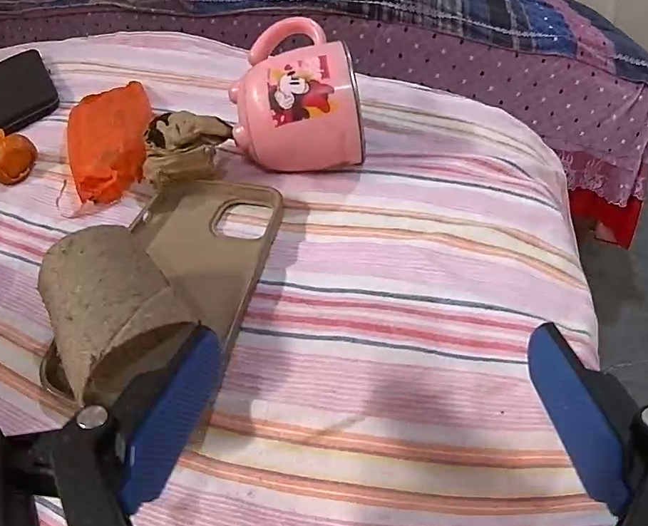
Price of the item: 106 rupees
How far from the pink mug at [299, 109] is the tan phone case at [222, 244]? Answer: 3.3 inches
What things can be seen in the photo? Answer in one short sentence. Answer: There is a cup with a cartoon picture, a tan phone case, a cardboard tube, crumpled orange and brown items, and a dark object on striped fabric.
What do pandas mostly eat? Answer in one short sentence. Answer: Pandas mostly eat bamboo.
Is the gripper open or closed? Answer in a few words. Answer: It is open.
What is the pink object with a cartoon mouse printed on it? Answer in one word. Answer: Mug
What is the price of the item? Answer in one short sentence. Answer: The item costs 106 rupees.
